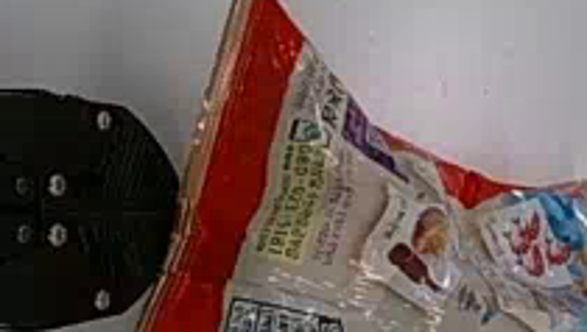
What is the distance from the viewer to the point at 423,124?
282 millimetres

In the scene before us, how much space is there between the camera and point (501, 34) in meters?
0.326

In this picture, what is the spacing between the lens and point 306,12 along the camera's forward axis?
266 millimetres

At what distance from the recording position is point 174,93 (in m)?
0.227

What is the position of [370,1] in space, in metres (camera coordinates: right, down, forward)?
(0.037, -0.077, 0.286)

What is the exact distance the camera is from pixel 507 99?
315mm

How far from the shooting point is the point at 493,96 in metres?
0.311

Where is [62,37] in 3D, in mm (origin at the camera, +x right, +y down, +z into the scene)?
(-75, -42, 214)

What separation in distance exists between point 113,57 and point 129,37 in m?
0.010

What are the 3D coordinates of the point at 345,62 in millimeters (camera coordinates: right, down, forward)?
(23, -45, 268)

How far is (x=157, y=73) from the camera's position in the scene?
0.741 feet

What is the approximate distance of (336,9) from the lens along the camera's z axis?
0.274 meters

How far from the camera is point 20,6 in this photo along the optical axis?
0.210 metres
